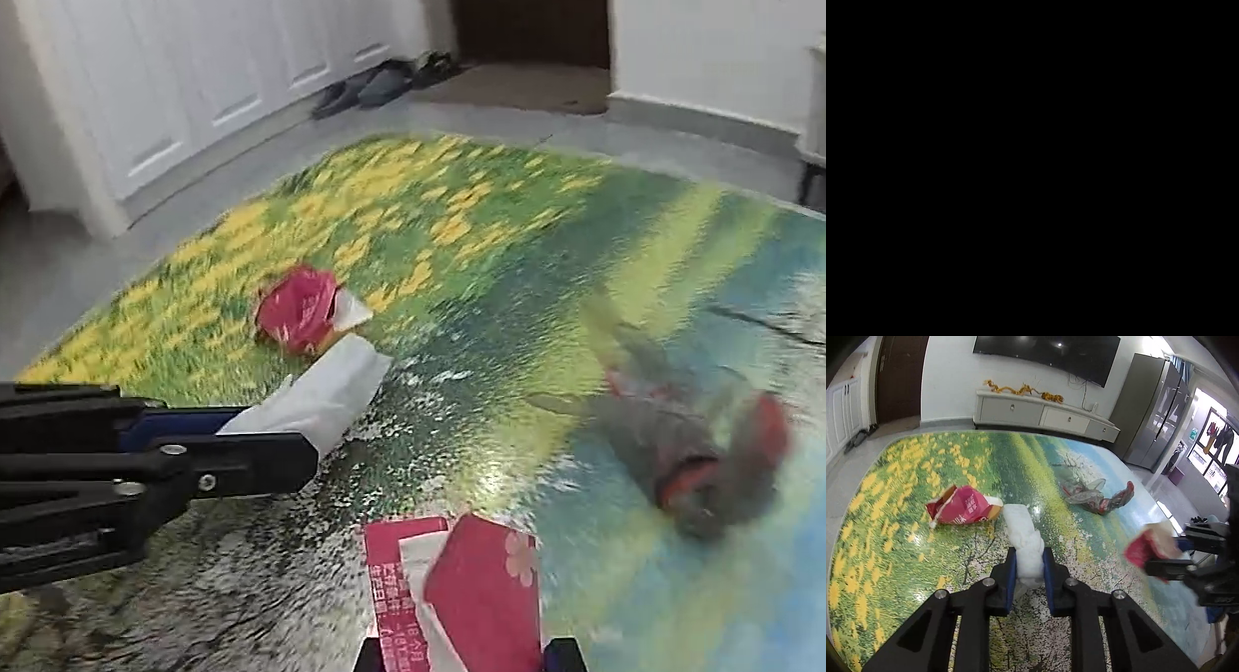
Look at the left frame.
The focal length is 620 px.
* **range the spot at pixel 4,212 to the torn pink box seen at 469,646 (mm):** 3576
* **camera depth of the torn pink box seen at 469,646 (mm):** 93
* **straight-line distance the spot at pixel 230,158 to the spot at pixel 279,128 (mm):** 239
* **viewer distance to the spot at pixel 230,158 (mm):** 2125
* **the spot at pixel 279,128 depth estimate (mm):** 2250
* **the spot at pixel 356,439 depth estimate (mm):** 222
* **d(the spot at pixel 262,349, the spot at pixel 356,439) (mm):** 85
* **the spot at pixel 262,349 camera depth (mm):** 282
